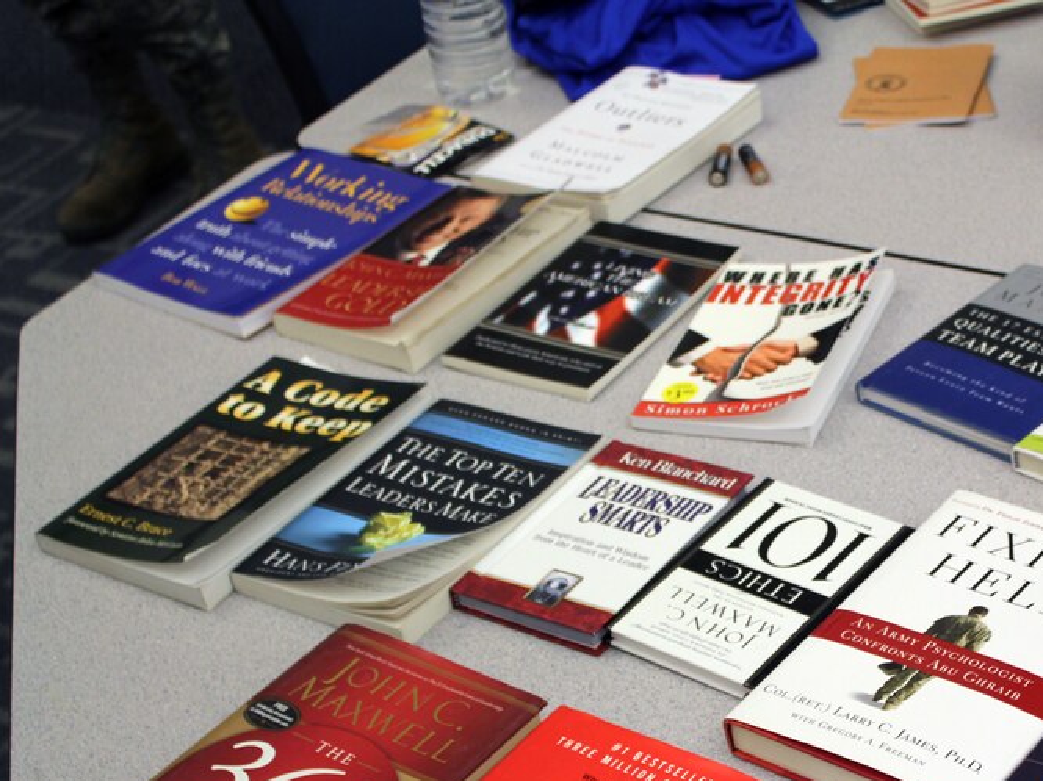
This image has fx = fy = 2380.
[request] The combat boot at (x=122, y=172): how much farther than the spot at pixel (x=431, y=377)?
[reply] 4.0 feet
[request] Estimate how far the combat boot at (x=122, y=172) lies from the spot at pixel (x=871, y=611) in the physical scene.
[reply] 5.7 feet
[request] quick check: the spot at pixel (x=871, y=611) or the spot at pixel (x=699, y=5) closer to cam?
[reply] The spot at pixel (x=871, y=611)
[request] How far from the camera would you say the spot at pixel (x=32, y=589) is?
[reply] 4.3 feet
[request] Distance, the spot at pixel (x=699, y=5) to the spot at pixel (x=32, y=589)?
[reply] 2.1 feet
